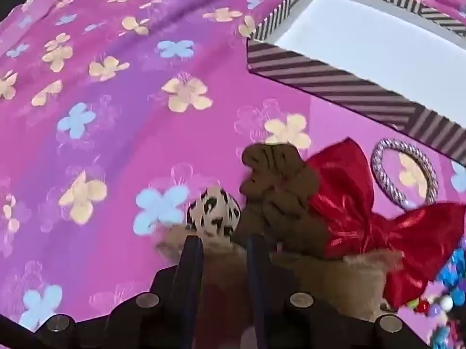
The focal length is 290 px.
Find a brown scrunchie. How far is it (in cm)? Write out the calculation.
Location: (277, 190)
Edge pixels: (279, 242), (291, 145)
Apparent span = sqrt((291 - 279)**2 + (242 - 145)**2) = 98 px
Actual span ~ 5.3 cm
Depth = focal length * actual span / apparent span = 290 * 5.3 / 98 = 15.7 cm
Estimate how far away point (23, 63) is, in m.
0.318
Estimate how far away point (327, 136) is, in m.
0.216
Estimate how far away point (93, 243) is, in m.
0.179
